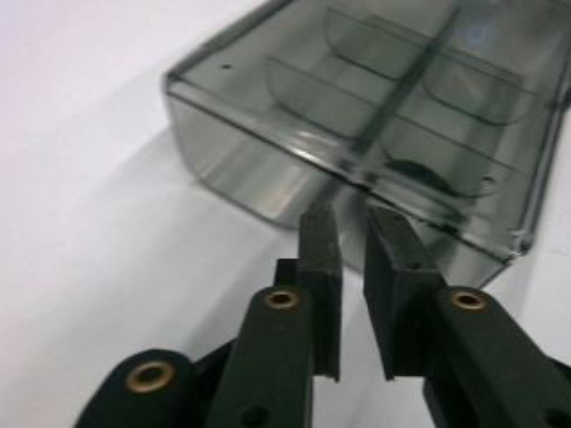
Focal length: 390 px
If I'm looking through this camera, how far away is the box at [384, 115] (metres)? 0.174 m
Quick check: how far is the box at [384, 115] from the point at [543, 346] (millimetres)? 114 mm
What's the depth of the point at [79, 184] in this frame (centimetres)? 16.8 cm
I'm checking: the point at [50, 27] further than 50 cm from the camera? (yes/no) No
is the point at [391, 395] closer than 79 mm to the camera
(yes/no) No
